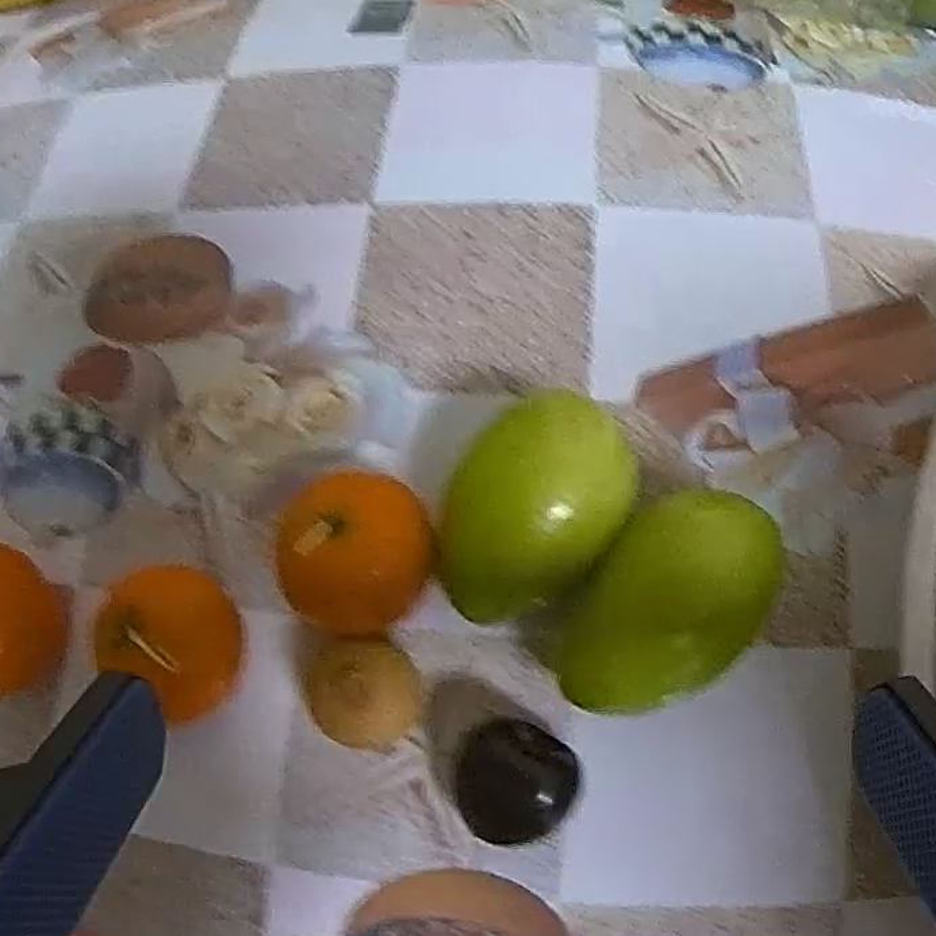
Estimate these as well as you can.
Viewed upside down, would the orange at <355, 540> look lower in the photo than the dark cherry at <513, 783>? Answer: yes
If the box drawn around the orange at <355, 540> is expanded until it covers the dark cherry at <513, 783> too, which vertical edge of the box stays where it was, the right or left one? Answer: left
Which way do you tap the dark cherry at <513, 783>, left or right in this view, to open the gap between it and the orange at <355, 540>? Answer: right
